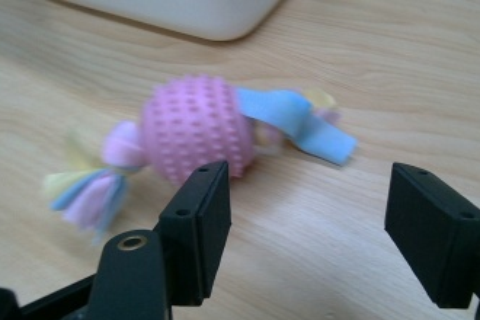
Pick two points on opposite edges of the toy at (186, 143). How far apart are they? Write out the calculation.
Real span ≈ 15.8 cm
Opposite edges: (45, 186), (332, 99)
Apparent span = √((332 - 45)² + (186 - 99)²) = 300 px
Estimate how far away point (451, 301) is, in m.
0.076
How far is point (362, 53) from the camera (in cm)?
23.4
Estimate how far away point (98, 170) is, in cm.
14.0
